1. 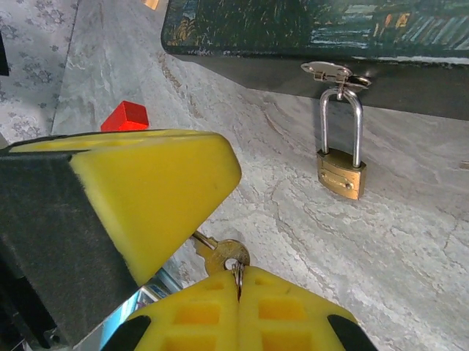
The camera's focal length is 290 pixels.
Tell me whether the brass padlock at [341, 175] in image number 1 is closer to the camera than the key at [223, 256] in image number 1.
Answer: No.
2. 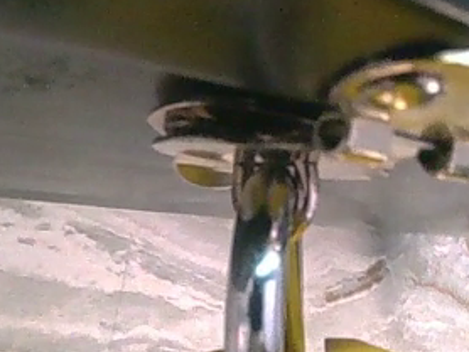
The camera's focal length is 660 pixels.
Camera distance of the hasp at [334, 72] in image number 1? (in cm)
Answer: 11.9 centimetres.
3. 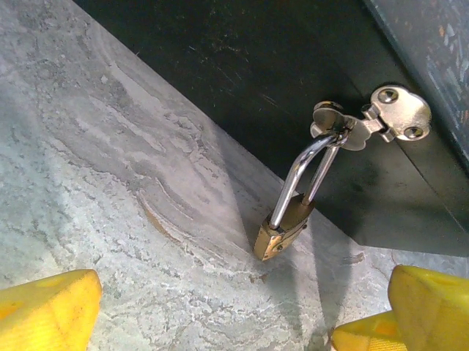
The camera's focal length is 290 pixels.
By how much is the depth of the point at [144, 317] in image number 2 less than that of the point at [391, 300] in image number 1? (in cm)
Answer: 2.4 centimetres.
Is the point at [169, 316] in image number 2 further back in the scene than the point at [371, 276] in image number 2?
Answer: No.
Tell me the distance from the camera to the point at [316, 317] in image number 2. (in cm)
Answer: 17.0 centimetres.
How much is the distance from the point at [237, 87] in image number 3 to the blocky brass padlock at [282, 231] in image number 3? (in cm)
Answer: 6.2 centimetres.
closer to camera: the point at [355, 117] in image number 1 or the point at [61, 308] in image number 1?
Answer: The point at [61, 308] in image number 1.
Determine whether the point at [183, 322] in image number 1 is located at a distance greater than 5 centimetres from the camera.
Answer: Yes.
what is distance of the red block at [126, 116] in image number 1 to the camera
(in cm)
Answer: 32.3 centimetres.
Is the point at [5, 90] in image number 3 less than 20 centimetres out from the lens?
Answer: Yes.
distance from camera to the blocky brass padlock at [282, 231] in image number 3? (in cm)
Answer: 12.3 centimetres.
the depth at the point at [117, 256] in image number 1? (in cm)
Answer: 6.7 centimetres.
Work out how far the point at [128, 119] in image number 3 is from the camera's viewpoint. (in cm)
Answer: 11.4 centimetres.
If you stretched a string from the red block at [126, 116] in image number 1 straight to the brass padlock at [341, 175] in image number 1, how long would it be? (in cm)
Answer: 25.1 centimetres.
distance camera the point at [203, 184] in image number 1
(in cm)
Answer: 7.6 centimetres.
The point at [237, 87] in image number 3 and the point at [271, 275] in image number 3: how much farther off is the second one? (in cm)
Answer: 4.1 centimetres.
